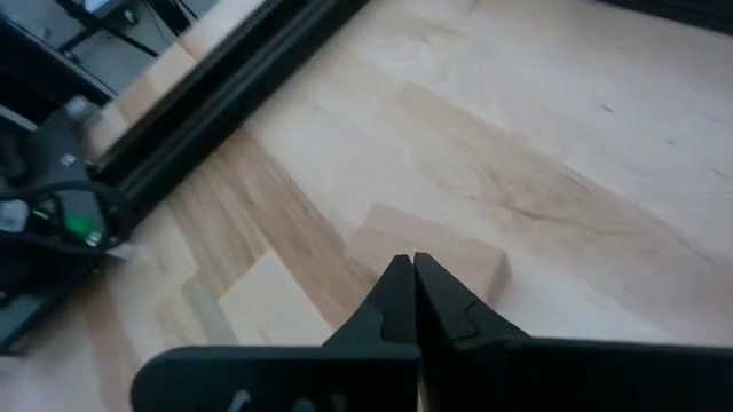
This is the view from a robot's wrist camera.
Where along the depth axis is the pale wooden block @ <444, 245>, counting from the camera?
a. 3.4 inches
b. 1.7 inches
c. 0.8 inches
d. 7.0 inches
d. 7.0 inches
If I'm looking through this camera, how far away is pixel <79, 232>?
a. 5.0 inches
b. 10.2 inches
b. 10.2 inches
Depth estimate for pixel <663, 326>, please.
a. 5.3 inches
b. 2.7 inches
a. 5.3 inches
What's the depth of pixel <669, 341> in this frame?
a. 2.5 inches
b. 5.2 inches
b. 5.2 inches
